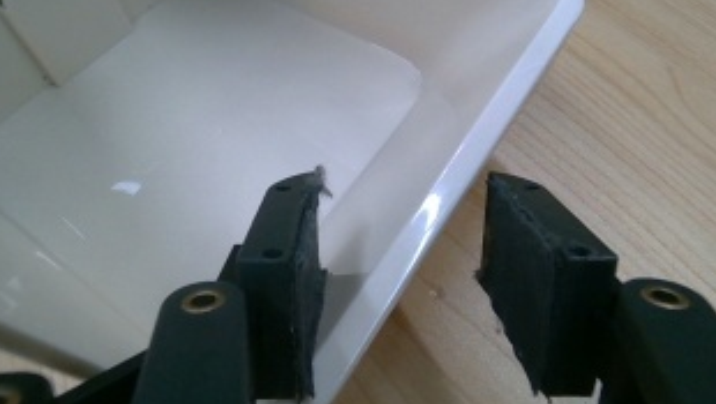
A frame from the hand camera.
Can you tell how far the surface at (603, 49) is from the camera in inches? Digits only. Answer: 7.3
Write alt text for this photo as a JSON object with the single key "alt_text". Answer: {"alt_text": "Two black gripper jaws open above the edge of a glossy white container on a light wood-grain surface."}
Depth reading at the tray at (218, 109) in inches? Digits only. Answer: 7.1
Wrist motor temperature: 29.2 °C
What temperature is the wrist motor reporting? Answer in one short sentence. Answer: The wrist motor is reporting 29.2 °C.
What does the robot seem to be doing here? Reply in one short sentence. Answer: The open gripper is held over the rim of a white container, perhaps to grasp its edge, though the exact task isn't clear.
how far apart the surface at (537, 213) and the tray at (218, 109)
Answer in inches. Digits only. Answer: 5.3
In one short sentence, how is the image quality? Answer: The image is rather soft and low in detail, with a few bright reflections on shiny surfaces.
